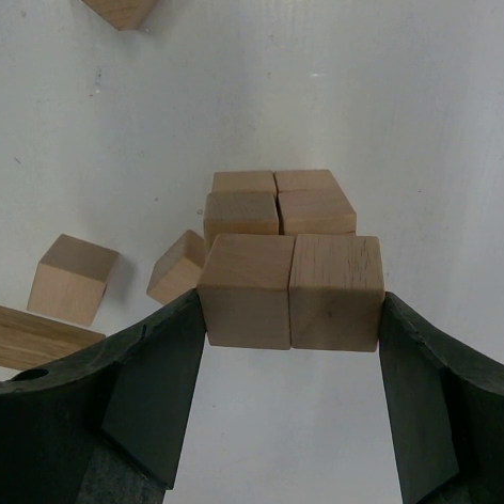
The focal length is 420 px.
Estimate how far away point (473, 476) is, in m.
0.066
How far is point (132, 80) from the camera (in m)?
0.188
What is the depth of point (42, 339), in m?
0.230
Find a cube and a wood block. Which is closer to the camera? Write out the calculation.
Cube: pixel (74, 271), depth: about 19.9 cm
Wood block: pixel (336, 290), depth: about 13.2 cm
Depths: 13.2 < 19.9
Closer to the camera: wood block
